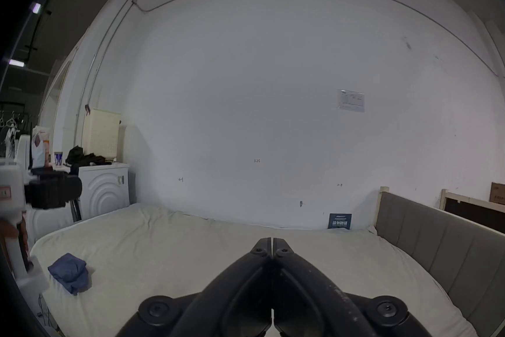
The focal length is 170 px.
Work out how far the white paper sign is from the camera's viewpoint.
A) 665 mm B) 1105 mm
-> B
